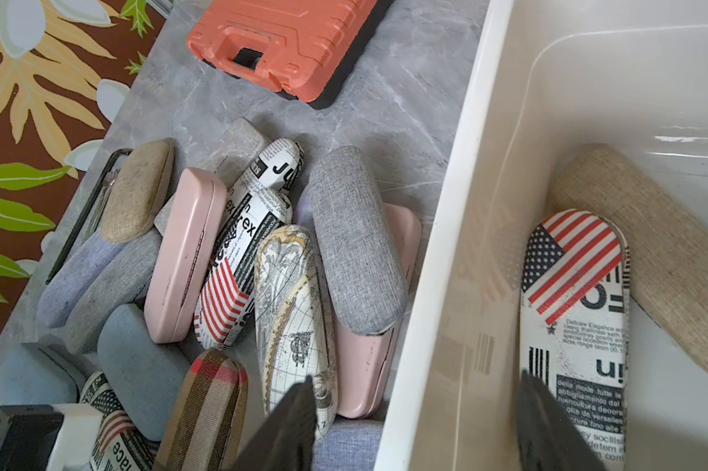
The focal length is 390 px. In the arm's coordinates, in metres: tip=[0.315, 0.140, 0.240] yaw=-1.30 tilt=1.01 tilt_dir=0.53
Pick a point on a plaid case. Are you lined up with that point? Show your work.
Plaid case: pixel (199, 446)
Going straight down, the gripper lands at: (526, 405)
Error right in the picture ≈ -0.246 m
Error up in the picture ≈ -0.028 m
Picture right, in the arm's axes = (cos(yaw), sin(yaw)) = (cos(-1.30), sin(-1.30)) = (0.267, -0.964)
Picture up, in the arm's axes = (-sin(yaw), cos(yaw)) = (0.964, 0.267)
Move = error right × picture right + error up × picture up = -0.246 × (0.267, -0.964) + (-0.028) × (0.964, 0.267) = (-0.093, 0.230) m
New position = tip + move = (0.315, 0.140) + (-0.093, 0.230) = (0.222, 0.370) m
Length of the move = √((-0.093)² + 0.230²) = 0.248 m
Lined up (within 0.02 m)? 0.248 ≥ 0.02, so no
